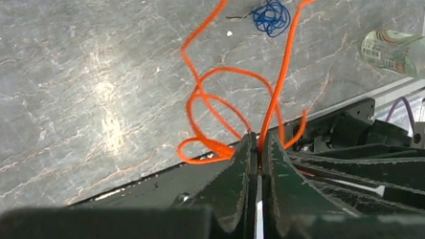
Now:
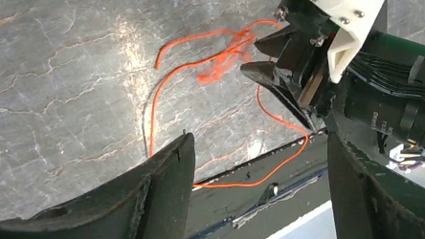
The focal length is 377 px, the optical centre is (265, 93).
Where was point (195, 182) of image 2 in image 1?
[100, 191]
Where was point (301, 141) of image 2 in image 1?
[210, 155]
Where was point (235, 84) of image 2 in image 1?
[137, 104]
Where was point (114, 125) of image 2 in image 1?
[14, 140]
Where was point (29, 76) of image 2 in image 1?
out of view
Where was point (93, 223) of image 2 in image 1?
on the gripper
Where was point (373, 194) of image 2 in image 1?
on the gripper
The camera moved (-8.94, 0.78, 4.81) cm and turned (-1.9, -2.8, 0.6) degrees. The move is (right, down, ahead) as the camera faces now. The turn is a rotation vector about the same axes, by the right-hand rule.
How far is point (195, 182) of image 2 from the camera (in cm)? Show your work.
In image 1: (100, 191)
Lens distortion: small
Corrected for the turn = (100, 191) rotated by (1.9, 2.8, -0.6) degrees = (124, 178)
Parallax in x = 124 - 195 = -71 px
Pixels from centre = 124 - 265 = -141 px
Depth = (focal length × move right - pixels from centre × move ahead) / parallax = (377 × (-8.94) - (-141) × 4.81) / (-71) = (-3370.38 - (-678.21)) / (-71) = -2692.17 / (-71) = 37.9 cm
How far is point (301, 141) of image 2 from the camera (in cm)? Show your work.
In image 1: (210, 155)
Lens distortion: small
Corrected for the turn = (210, 155) rotated by (1.9, 2.8, -0.6) degrees = (229, 142)
Parallax in x = 229 - 301 = -72 px
Pixels from centre = 229 - 265 = -36 px
Depth = (focal length × move right - pixels from centre × move ahead) / parallax = (377 × (-8.94) - (-36) × 4.81) / (-72) = (-3370.38 - (-173.16)) / (-72) = -3197.22 / (-72) = 44.4 cm
